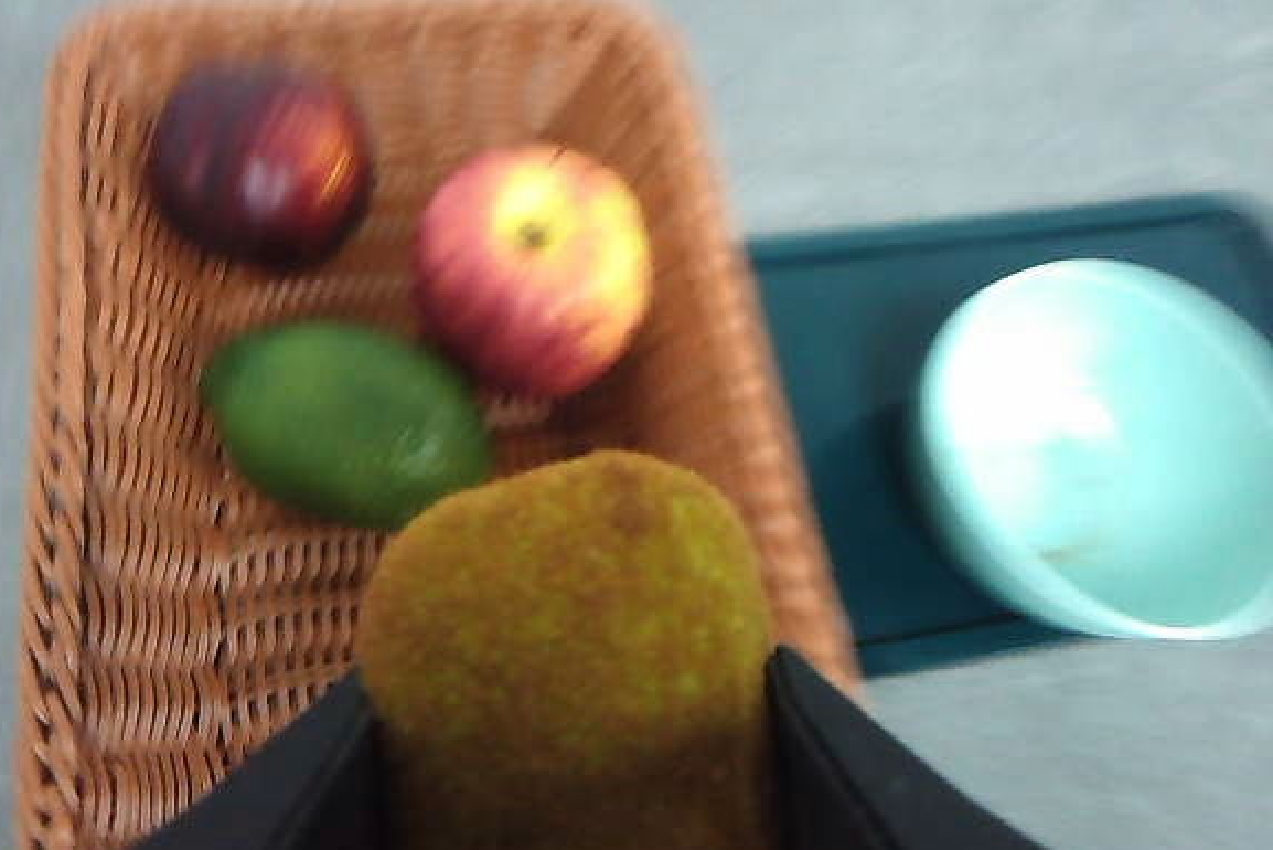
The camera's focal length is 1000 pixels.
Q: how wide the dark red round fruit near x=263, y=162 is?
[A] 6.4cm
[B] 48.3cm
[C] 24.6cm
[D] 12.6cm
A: A
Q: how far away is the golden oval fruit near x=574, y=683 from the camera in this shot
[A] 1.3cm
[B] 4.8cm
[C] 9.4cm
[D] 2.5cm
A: C
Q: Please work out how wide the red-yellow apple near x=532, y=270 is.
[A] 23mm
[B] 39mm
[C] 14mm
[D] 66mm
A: D
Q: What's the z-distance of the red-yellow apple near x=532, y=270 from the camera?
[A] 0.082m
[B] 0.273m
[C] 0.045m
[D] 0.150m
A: B
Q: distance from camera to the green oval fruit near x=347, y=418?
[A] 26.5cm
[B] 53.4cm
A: A
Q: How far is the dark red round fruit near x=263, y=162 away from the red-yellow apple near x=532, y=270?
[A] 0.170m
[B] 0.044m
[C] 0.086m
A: C
